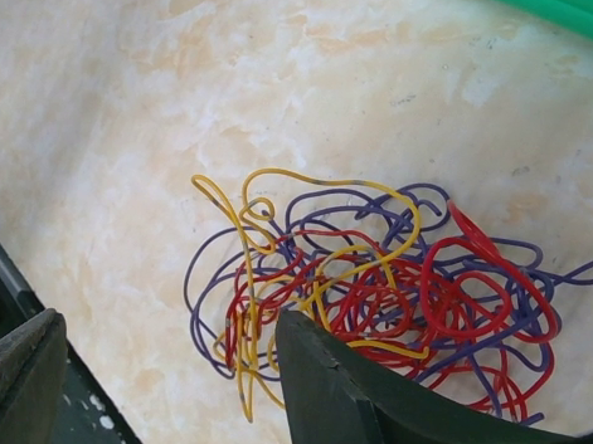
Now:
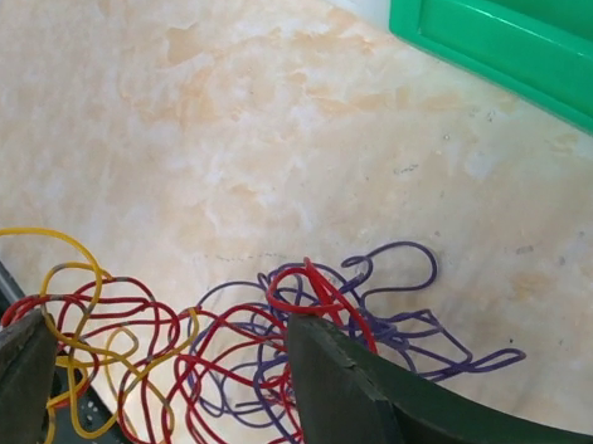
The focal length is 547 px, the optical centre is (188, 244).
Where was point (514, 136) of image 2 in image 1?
[513, 61]
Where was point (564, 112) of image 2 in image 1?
[568, 15]
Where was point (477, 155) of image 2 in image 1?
[476, 82]
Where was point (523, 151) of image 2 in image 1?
[522, 75]
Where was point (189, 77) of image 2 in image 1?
[189, 26]
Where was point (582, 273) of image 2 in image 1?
[578, 190]
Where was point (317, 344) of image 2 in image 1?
on the gripper
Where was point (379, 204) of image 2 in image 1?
[374, 136]
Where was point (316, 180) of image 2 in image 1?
[311, 117]
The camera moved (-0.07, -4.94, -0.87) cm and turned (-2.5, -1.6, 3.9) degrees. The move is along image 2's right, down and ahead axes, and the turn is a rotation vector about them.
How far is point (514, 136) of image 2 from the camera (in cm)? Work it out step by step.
In image 1: (513, 61)
Lens distortion: small
With the camera's turn undone = (513, 61) rotated by (2.5, 1.6, -3.9) degrees = (525, 8)
Shift in y = 8 − 136 = -128 px
Pixels from centre = 8 − 244 = -236 px
Depth = (focal length × move down − pixels from centre × move ahead) ÷ shift = (547 × (-4.94) − (-236) × (-0.87)) ÷ (-128) = (-2702.18 − 205.32) ÷ (-128) = -2907.5 ÷ (-128) = 22.7 cm
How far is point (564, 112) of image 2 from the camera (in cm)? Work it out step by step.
In image 1: (568, 15)
Lens distortion: too large to triangulate
Depth ≈ 18.4 cm
